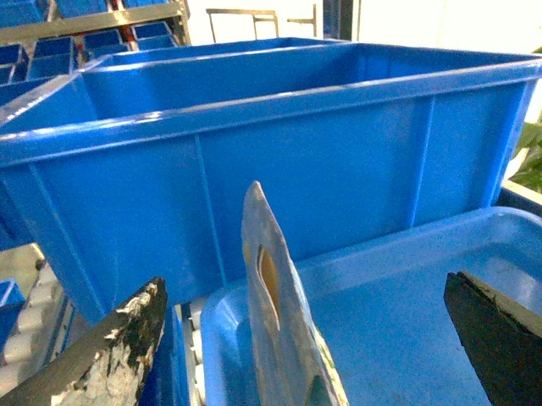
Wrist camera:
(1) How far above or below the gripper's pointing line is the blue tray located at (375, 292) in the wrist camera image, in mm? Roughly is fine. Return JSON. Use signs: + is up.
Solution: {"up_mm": -154}
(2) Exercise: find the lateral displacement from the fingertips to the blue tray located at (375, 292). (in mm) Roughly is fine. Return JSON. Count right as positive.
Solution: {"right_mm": 80}
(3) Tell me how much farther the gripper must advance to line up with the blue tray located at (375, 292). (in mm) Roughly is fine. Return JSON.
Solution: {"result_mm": 155}
